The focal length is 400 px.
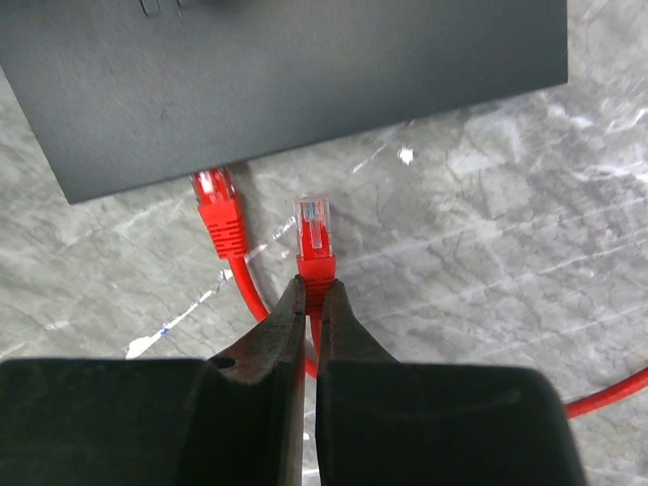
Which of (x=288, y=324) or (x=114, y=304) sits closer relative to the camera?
(x=288, y=324)

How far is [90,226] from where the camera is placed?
154 mm

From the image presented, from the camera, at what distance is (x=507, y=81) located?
4.57 inches

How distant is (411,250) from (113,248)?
0.119m

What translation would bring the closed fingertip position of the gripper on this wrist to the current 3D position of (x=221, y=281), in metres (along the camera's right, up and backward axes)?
(-0.040, 0.002, -0.015)

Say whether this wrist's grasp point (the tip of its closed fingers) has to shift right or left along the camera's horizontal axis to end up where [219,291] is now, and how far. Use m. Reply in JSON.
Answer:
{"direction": "left", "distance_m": 0.041}

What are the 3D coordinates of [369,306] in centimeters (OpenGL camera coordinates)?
(1.6, -2.8, -17.1)

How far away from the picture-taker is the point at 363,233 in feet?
0.521

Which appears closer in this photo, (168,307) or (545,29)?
(545,29)

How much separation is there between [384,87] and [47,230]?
0.454 feet

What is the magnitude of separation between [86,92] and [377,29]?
0.085 m

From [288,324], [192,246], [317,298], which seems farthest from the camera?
[192,246]

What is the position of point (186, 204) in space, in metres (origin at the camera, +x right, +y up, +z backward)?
(-0.055, 0.014, -0.152)

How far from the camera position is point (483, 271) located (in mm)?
167

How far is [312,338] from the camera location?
0.107 metres

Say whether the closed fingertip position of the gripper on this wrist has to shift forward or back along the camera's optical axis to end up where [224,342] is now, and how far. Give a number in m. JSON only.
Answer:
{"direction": "forward", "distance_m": 0.026}

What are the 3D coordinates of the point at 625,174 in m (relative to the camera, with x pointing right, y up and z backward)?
(0.115, 0.026, -0.154)

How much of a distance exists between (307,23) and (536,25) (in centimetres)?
6.4

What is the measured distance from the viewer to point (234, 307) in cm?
16.9

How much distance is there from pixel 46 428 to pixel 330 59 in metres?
0.107

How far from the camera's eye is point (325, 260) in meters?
0.139

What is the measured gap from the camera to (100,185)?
124mm

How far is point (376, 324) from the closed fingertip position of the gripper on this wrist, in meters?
0.039

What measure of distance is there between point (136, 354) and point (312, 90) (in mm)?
138

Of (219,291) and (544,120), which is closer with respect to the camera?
(544,120)

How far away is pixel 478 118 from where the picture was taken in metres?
0.144

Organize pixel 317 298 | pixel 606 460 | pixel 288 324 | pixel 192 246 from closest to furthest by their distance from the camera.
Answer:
pixel 288 324
pixel 317 298
pixel 192 246
pixel 606 460
